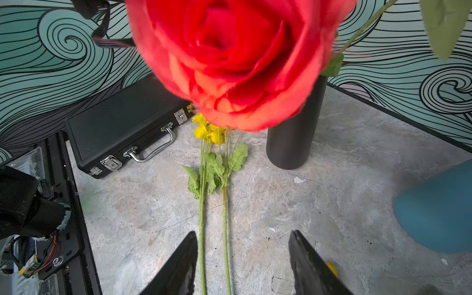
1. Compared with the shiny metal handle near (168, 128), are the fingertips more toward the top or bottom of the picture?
bottom
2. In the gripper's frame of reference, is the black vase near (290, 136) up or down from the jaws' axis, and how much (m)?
0.034 down
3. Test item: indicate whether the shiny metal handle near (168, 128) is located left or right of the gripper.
left
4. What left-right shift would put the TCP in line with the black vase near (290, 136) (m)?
0.091 right
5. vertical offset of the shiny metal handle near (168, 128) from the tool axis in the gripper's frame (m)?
0.074 down
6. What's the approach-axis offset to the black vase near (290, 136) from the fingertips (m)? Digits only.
0.217
